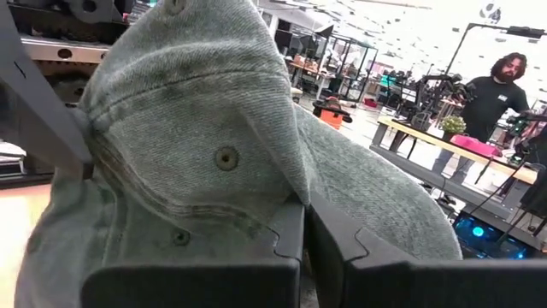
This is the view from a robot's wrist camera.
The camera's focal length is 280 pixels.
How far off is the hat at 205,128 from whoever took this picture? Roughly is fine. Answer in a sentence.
Looking through the camera, the hat at 205,128 is about 109 mm away.
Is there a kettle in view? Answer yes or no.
no
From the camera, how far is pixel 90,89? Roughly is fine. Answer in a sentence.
Seen from the camera, pixel 90,89 lies at a depth of 120 mm.
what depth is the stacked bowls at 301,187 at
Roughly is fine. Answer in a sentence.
I don't see the stacked bowls anywhere in the frame.
